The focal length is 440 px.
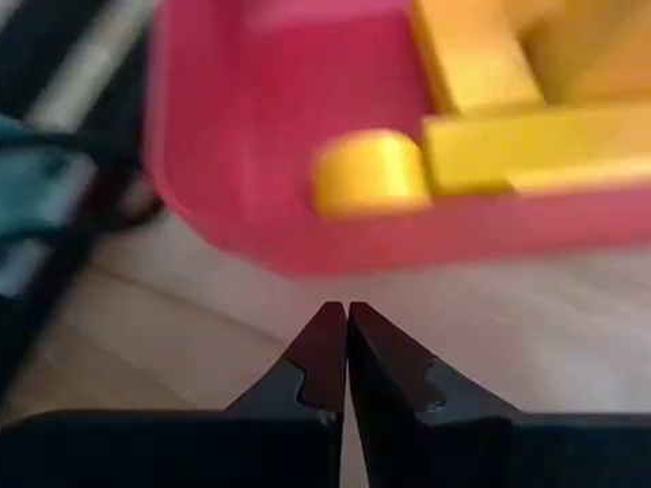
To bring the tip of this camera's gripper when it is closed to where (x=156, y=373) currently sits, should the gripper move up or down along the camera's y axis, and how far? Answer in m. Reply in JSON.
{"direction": "down", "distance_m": 0.022}

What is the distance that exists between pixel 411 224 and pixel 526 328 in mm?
62

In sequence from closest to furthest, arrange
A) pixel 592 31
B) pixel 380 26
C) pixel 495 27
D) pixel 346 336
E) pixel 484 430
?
pixel 484 430, pixel 346 336, pixel 592 31, pixel 495 27, pixel 380 26

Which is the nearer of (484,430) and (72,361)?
(484,430)

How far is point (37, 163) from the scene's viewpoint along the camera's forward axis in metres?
0.139

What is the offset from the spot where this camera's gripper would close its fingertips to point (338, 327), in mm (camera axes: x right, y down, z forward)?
(-3, -3, -21)

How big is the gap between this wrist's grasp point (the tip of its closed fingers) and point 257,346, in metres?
0.044

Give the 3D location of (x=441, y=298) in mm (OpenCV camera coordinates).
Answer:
(38, 18, 146)

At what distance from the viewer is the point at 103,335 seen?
14.3 cm

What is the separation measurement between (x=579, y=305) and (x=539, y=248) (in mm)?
23

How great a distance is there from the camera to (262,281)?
14.8 centimetres

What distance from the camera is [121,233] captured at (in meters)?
0.153

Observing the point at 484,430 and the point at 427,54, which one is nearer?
the point at 484,430

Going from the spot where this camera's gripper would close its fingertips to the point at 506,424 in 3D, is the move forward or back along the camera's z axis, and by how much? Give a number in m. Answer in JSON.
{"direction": "back", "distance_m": 0.072}

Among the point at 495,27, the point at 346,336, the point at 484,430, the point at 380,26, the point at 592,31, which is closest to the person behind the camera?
the point at 484,430

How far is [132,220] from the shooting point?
0.155m

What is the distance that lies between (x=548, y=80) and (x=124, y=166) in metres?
0.147

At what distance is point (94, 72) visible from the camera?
0.534 feet

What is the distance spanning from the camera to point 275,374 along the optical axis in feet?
0.223

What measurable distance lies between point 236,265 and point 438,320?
0.228 feet

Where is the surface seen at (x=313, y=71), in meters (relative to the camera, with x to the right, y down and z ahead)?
(-0.005, -0.067, 0.171)

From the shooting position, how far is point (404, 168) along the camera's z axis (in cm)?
12.5

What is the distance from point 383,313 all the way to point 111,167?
4.20 inches

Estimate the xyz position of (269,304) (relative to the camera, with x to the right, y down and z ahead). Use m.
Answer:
(-0.019, 0.020, 0.146)

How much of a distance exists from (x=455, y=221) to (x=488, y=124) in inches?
1.50

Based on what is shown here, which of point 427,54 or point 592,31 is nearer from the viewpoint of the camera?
point 592,31

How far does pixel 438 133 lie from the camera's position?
0.130 m
